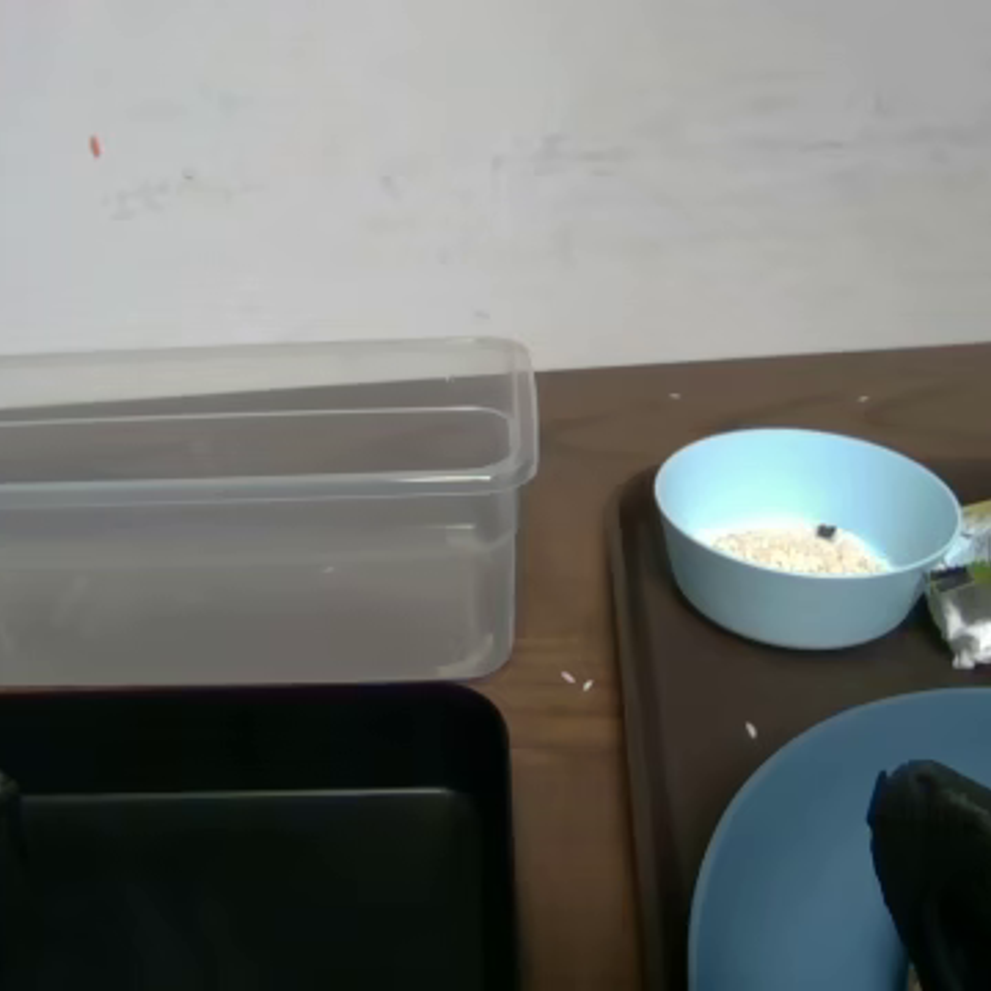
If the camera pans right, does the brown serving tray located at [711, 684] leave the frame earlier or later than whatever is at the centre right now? later
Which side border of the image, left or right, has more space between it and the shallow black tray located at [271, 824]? right
